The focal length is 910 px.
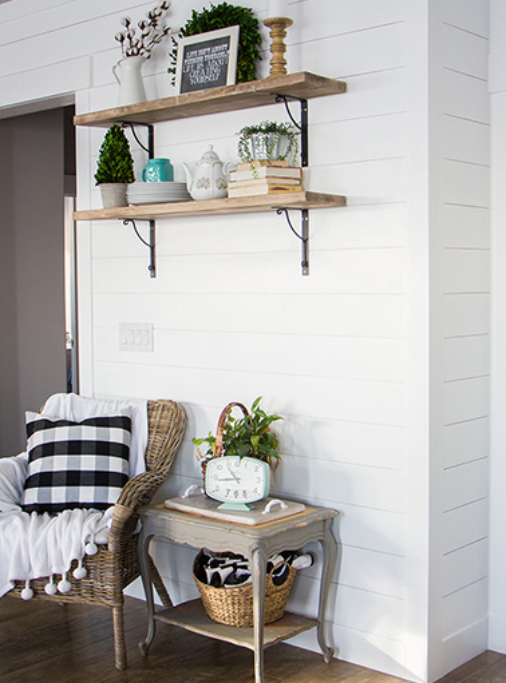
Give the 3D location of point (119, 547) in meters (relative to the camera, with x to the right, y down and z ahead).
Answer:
(-0.46, 0.71, 3.10)

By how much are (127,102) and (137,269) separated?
2.19ft

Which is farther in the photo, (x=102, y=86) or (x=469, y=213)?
(x=102, y=86)

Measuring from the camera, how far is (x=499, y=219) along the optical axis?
312 centimetres

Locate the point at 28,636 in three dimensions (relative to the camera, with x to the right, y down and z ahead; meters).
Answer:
(-0.83, 1.10, 3.35)

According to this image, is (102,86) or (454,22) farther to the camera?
(102,86)

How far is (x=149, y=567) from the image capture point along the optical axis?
3.22 m

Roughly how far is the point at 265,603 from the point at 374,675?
42 centimetres

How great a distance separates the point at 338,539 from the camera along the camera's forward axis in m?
3.10

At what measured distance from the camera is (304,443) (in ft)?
10.4

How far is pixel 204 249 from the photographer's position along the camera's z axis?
3467 millimetres

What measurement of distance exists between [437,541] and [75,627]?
1444 mm

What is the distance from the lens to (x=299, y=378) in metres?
3.18

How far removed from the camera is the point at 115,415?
11.5 feet

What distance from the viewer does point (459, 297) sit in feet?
9.79

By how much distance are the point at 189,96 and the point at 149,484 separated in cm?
138

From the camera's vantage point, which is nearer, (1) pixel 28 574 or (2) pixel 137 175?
(1) pixel 28 574

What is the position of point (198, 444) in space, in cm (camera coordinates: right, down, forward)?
(-19, 37, 322)

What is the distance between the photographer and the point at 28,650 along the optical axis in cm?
322

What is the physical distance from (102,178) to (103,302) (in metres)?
0.58

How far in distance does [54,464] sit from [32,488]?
0.38ft
